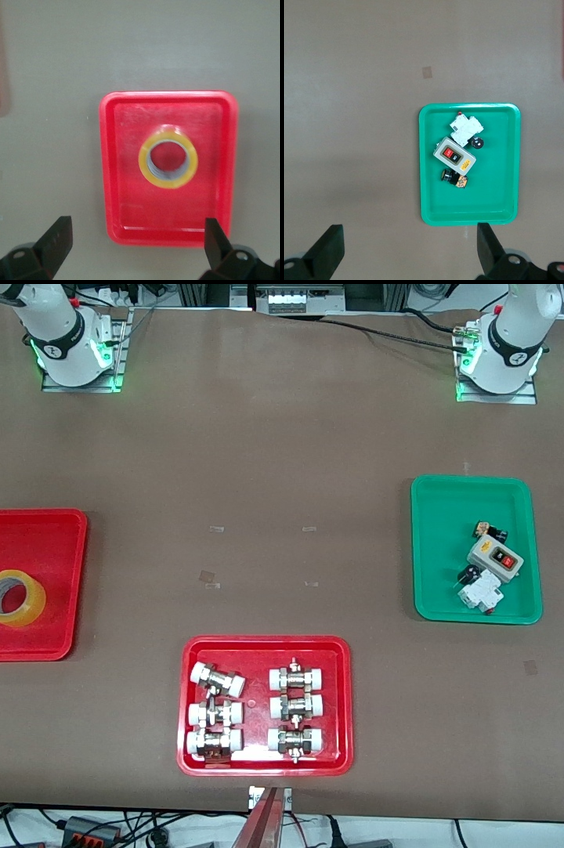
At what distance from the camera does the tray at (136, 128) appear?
The tray at (136, 128) is at a depth of 47.3 cm.
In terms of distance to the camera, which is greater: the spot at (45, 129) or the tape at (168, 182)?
Of the spot at (45, 129) and the tape at (168, 182), the one with the larger depth is the spot at (45, 129).
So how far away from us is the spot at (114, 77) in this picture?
Along the camera's viewing axis, the spot at (114, 77) is 45.8 cm out.
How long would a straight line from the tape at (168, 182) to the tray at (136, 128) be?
The segment joining the tape at (168, 182) and the tray at (136, 128) has a length of 13.0 cm.
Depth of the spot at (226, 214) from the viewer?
The camera depth at the spot at (226, 214) is 46.1 cm.
